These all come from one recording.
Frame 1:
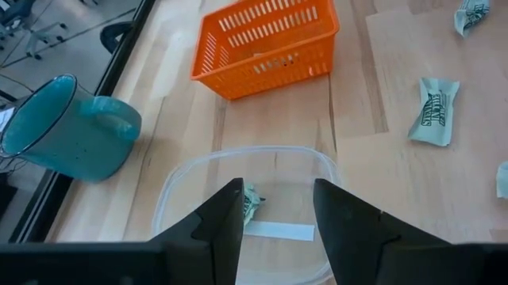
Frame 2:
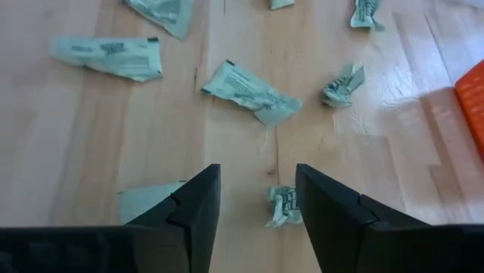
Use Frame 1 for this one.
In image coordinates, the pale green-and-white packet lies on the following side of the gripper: right.
